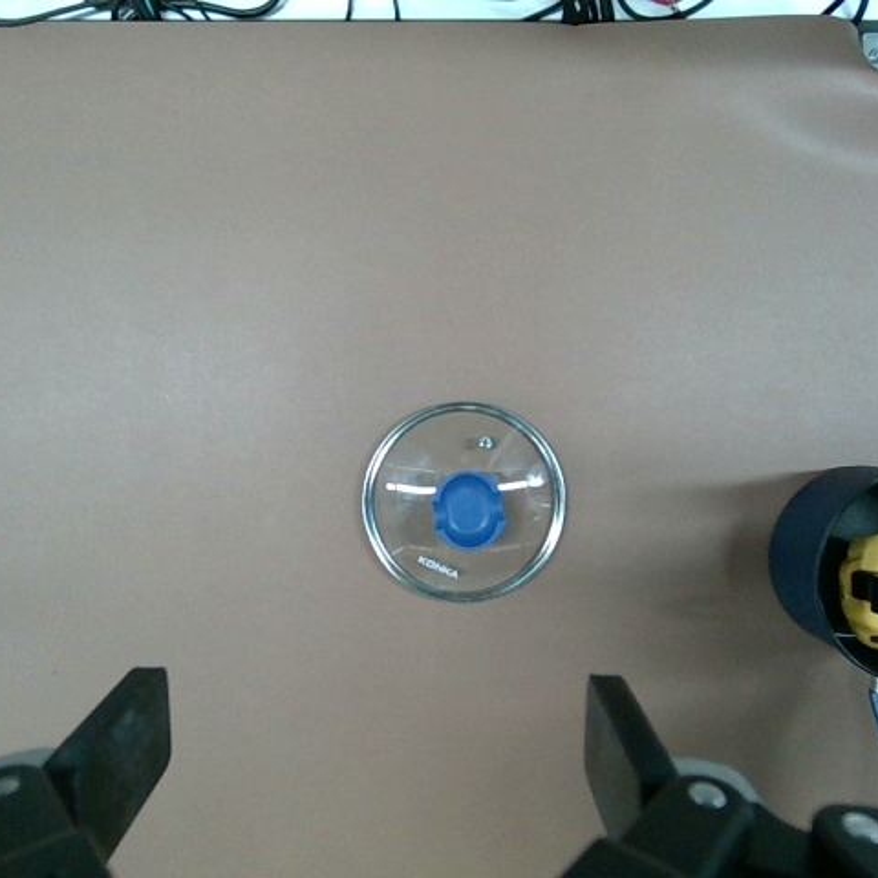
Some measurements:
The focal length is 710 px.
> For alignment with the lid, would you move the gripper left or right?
Right, judging by the image.
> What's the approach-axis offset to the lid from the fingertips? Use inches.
15.7 inches along the approach axis.
